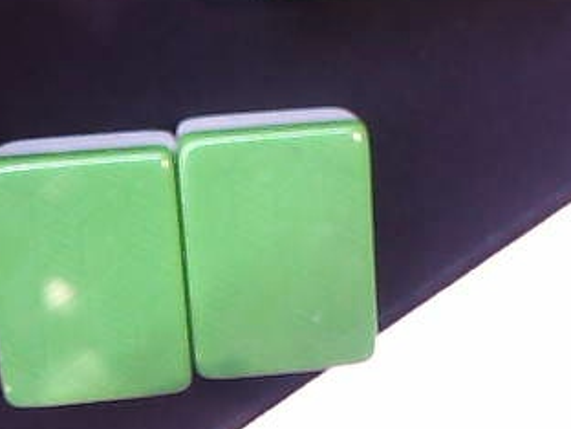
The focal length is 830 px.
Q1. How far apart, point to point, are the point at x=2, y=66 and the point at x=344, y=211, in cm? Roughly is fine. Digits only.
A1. 7

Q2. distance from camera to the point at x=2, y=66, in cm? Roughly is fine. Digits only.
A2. 15

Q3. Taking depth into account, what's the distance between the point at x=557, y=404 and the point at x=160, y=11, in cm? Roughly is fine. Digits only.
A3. 12

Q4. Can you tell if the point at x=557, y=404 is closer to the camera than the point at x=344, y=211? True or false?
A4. False

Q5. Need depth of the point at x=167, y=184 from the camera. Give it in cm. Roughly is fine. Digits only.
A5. 14

